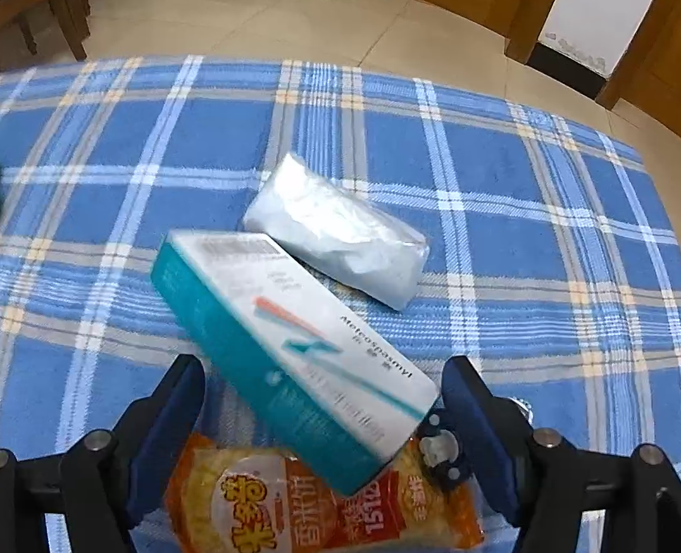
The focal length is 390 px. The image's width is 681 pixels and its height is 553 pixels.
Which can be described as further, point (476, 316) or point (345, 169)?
point (345, 169)

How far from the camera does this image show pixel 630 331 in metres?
0.163

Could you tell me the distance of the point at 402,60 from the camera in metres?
1.187

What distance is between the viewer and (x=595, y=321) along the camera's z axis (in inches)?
6.42

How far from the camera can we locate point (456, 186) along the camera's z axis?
0.190 m

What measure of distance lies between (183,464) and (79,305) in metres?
0.085

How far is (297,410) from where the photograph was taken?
0.095m

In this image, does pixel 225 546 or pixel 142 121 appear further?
pixel 142 121

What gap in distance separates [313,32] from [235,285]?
1.422 meters

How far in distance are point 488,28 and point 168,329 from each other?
1.882 metres

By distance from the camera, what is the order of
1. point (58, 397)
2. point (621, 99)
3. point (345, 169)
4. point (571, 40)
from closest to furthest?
point (58, 397), point (345, 169), point (571, 40), point (621, 99)

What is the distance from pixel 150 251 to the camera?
6.09 inches

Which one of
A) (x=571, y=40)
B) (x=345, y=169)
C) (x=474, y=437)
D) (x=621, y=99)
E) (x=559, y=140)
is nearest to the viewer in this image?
(x=474, y=437)

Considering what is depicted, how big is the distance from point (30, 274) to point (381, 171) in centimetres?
18.1

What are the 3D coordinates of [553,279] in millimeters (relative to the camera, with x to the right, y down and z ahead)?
(105, 3, 171)

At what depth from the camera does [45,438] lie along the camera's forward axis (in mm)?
112

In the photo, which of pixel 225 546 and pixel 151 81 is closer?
pixel 225 546

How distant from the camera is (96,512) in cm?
5.0

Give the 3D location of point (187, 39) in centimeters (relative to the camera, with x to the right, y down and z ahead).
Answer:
(-55.7, -86.2, 114.9)

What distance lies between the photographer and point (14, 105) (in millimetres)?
191

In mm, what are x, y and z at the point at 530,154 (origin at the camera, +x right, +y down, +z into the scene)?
(118, -74, 212)

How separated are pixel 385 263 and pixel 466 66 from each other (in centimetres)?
139.8

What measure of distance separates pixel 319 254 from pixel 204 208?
0.065 m
